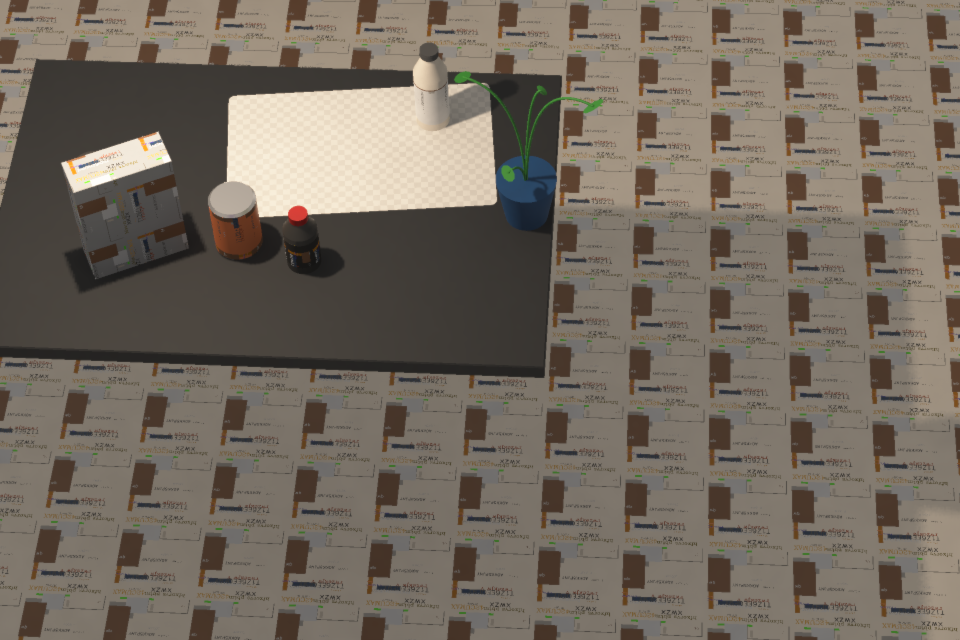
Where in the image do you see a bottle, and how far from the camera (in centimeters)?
[301, 241], 355.4 centimeters

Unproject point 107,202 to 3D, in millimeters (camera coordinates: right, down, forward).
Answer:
(-558, -176, 3499)

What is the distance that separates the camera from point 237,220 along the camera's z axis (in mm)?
3558

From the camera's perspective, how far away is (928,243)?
15.318 ft

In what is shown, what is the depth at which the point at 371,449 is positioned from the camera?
440.6cm

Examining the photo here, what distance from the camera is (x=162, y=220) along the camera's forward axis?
358.0cm

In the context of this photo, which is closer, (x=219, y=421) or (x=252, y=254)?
(x=252, y=254)

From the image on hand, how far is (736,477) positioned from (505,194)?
100.0 centimetres

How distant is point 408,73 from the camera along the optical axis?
152.19 inches

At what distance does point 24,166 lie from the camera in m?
3.765

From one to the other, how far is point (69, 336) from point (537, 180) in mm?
756

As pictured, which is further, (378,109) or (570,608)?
(570,608)

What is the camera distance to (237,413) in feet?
14.642

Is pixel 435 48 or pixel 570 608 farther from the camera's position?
pixel 570 608

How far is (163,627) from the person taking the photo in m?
4.187

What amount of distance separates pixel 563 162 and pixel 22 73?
118.7cm

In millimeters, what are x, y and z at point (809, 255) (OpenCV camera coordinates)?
(658, -129, 4658)

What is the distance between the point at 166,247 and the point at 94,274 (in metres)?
0.118
